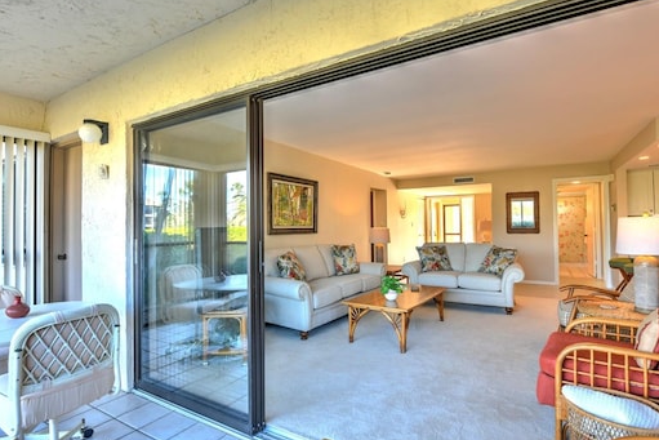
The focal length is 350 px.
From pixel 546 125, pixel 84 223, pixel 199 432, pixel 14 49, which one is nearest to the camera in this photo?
pixel 199 432

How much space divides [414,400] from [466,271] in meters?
3.54

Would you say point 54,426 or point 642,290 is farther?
point 642,290

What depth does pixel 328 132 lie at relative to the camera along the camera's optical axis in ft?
14.7

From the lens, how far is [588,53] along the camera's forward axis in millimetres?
2524

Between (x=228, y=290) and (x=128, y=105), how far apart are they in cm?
161

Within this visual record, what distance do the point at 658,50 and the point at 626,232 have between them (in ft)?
4.30

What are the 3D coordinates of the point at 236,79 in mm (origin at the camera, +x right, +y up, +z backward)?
(-542, 819, -2047)

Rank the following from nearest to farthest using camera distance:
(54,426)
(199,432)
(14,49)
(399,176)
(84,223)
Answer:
(54,426) → (199,432) → (14,49) → (84,223) → (399,176)

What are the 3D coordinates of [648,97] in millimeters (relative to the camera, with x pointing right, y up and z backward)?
(3065, 1177, -3380)

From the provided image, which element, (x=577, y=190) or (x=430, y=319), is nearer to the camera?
(x=430, y=319)

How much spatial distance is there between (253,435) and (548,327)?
145 inches

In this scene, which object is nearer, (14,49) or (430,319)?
(14,49)

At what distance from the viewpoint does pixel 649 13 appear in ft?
6.78

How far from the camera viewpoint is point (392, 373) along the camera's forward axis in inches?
114

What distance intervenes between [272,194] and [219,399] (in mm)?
2956

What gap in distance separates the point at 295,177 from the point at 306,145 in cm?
50

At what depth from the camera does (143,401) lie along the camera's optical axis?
2478 mm

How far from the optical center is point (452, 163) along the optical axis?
21.8ft

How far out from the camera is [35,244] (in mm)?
3382

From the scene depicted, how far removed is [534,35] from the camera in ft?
7.45

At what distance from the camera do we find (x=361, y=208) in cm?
714

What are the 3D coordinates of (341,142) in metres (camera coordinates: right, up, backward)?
(0.17, 1.10, -5.00)
